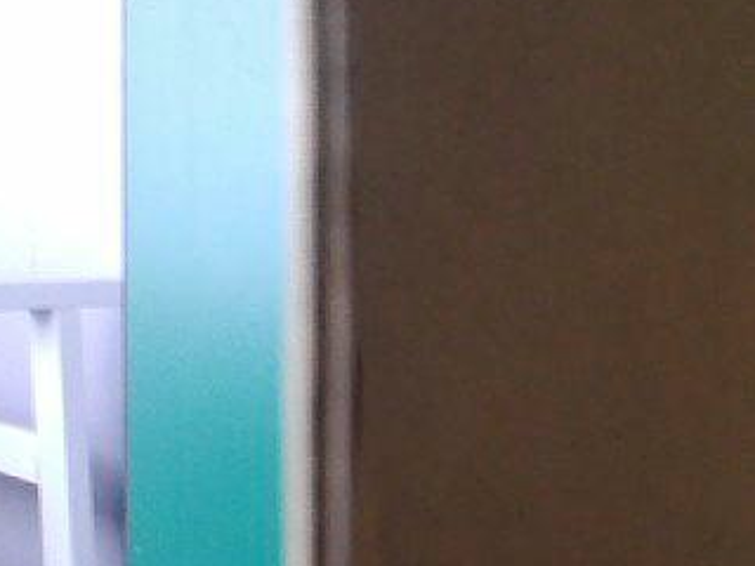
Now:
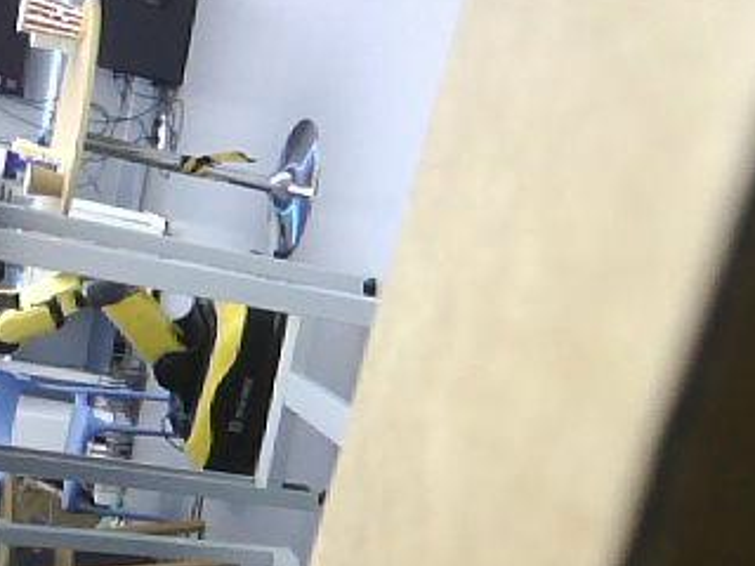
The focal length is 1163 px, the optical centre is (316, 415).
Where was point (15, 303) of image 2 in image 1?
out of view
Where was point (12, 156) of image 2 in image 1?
out of view
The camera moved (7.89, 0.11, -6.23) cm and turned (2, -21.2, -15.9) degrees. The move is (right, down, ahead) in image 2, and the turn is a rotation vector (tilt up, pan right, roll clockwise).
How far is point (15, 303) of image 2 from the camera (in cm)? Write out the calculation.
In image 1: out of view, so can't triangulate
Depth ~ 362.6 cm
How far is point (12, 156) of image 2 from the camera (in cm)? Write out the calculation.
In image 1: out of view, so can't triangulate
Depth ~ 370.2 cm
